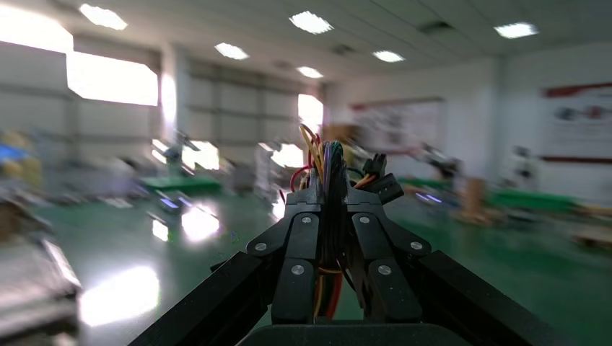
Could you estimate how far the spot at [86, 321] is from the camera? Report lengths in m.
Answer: 1.54 m
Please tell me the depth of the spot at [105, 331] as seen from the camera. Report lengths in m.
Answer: 1.47 m
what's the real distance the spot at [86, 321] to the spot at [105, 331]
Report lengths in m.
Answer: 0.15 m
